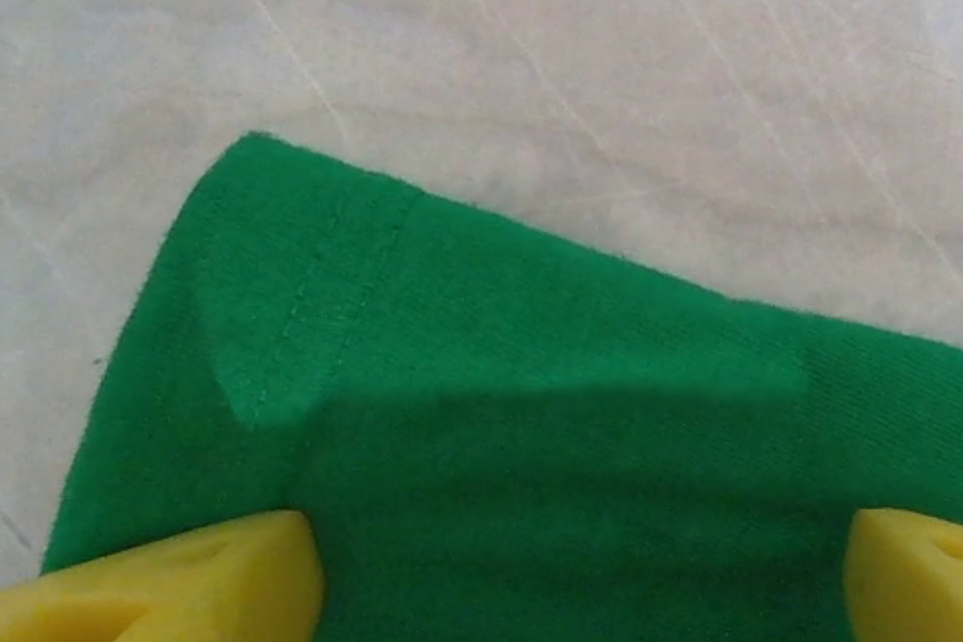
What is the distance between the camera and the t-shirt near column 543, row 415? Answer in m. Roughly is fine. Answer in JSON. -> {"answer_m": 0.09}
